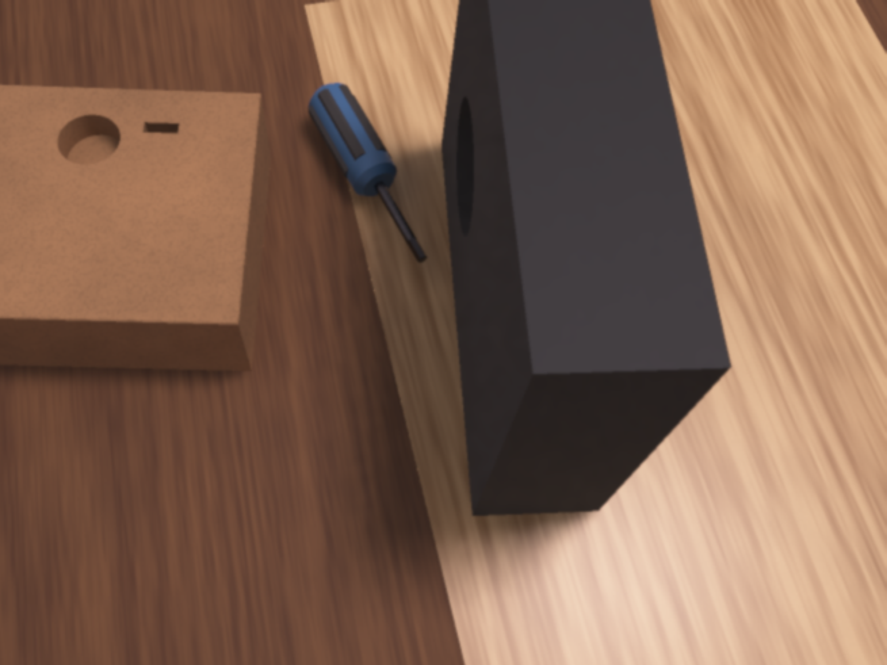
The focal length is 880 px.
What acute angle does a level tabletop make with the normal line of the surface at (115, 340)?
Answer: About 0°.
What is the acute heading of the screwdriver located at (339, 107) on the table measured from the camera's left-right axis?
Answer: About 62°.
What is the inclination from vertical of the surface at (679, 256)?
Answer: About 90°.
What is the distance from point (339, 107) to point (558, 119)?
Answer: About 16 centimetres.
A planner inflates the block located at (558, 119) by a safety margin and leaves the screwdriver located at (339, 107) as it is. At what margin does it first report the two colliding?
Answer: About 1 centimetre.
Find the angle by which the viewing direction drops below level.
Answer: About 63°.
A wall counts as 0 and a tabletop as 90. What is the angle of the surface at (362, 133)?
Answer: About 82°.
